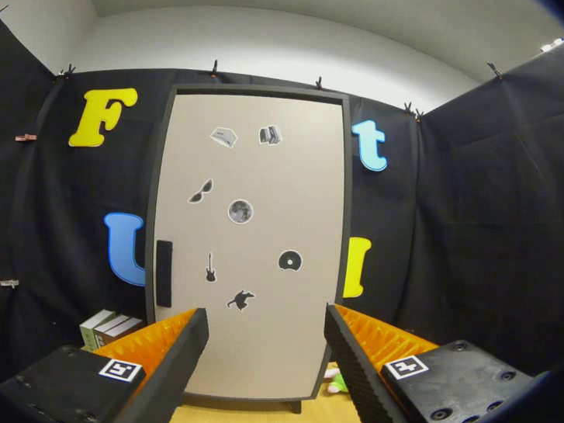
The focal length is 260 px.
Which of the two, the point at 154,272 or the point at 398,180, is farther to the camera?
the point at 398,180

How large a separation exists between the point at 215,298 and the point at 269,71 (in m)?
1.30

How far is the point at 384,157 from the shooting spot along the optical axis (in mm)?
1163

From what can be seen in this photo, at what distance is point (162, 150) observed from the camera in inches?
17.65

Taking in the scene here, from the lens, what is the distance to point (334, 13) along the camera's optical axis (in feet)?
4.55

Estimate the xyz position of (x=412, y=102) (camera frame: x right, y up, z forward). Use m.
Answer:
(0.889, 0.795, 1.351)

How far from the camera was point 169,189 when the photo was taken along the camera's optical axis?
17.46 inches

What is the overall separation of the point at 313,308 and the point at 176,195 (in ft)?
1.22

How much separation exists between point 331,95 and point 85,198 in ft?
3.08

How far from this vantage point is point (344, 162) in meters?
0.49

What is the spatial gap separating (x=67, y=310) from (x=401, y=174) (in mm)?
1750

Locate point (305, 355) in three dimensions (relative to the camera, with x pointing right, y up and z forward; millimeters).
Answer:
(58, -360, 465)

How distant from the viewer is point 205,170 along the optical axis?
456 millimetres

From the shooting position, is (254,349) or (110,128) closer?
(254,349)

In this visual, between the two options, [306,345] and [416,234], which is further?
[416,234]

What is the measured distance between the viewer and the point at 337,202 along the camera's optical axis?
486mm

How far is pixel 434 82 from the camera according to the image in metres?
1.61

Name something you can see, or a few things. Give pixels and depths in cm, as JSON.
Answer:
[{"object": "tall beige cabinet", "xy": [248, 246], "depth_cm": 45.9}, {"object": "black vertical handle", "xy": [164, 272], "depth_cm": 41.9}]
